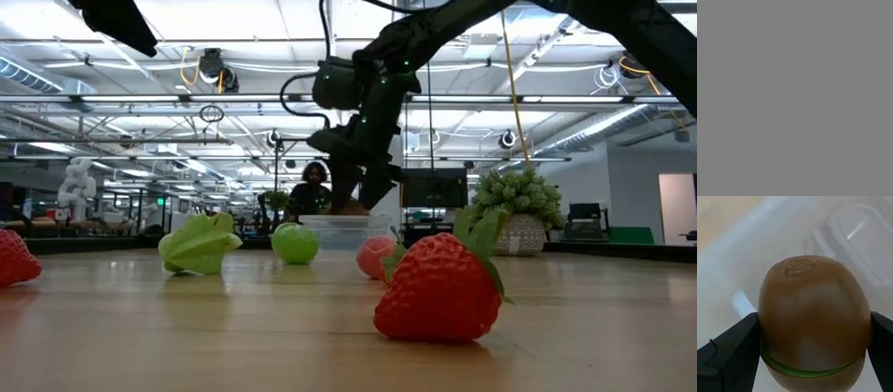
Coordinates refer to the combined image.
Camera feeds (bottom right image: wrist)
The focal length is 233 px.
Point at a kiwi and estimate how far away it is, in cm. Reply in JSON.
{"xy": [814, 324], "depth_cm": 8.0}
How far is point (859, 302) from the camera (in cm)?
8.4
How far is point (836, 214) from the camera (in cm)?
15.6
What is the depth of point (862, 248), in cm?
15.5
